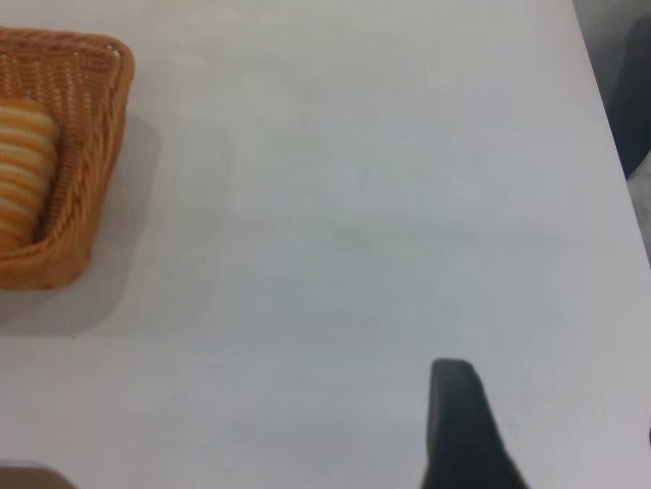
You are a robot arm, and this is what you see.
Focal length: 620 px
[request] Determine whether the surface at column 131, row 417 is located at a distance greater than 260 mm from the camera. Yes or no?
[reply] Yes
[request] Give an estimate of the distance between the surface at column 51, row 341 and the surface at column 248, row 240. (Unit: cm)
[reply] approx 15.6 cm
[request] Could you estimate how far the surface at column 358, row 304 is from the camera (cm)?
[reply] 46.3 cm, roughly.
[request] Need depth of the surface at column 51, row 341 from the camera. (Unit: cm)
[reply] The depth is 43.1 cm.
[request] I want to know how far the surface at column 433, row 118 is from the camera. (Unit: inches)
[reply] Around 22.0 in.
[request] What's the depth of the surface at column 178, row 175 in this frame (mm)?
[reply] 508 mm, roughly.
